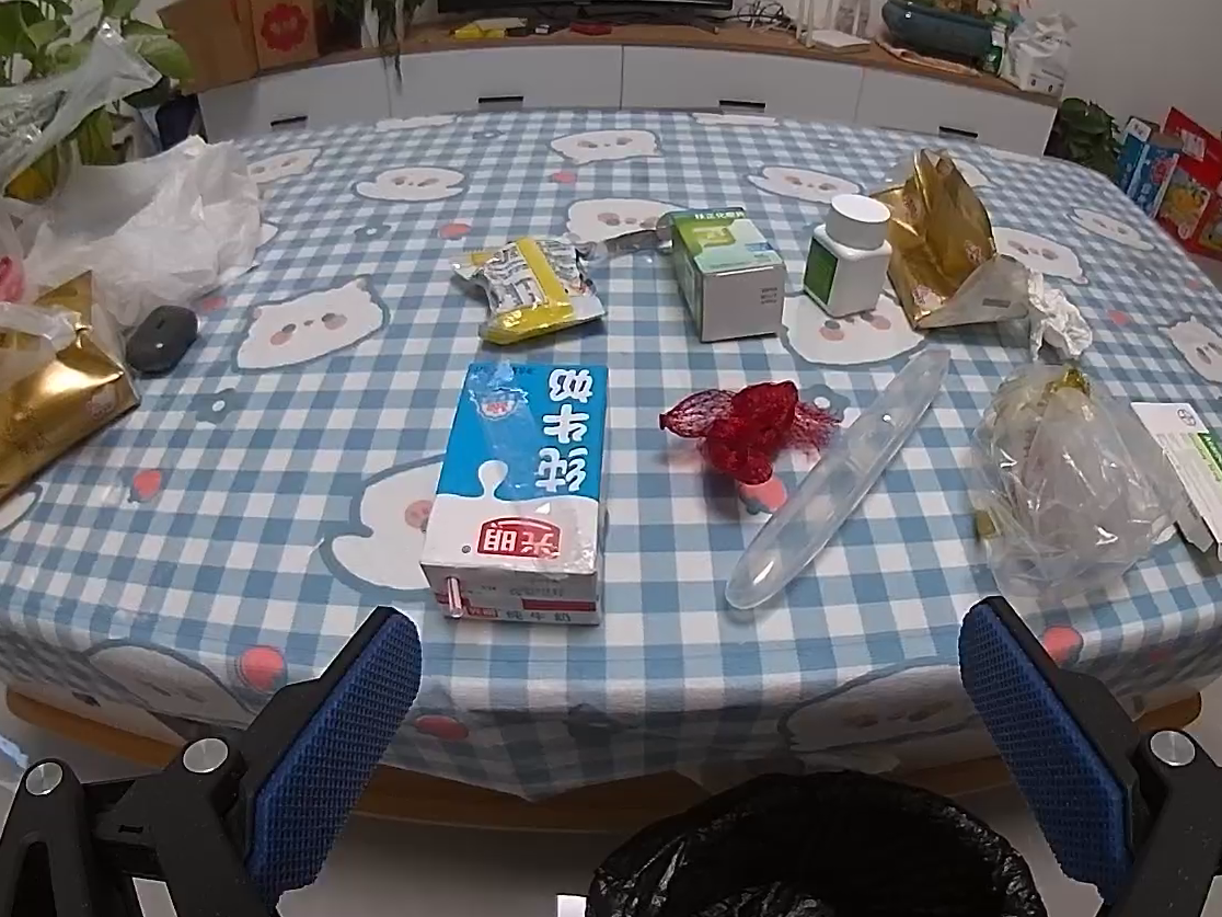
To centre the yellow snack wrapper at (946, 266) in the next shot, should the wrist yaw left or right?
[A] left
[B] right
B
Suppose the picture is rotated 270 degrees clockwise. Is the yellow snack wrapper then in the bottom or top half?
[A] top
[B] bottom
A
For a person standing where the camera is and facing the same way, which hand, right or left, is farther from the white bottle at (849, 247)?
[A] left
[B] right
A
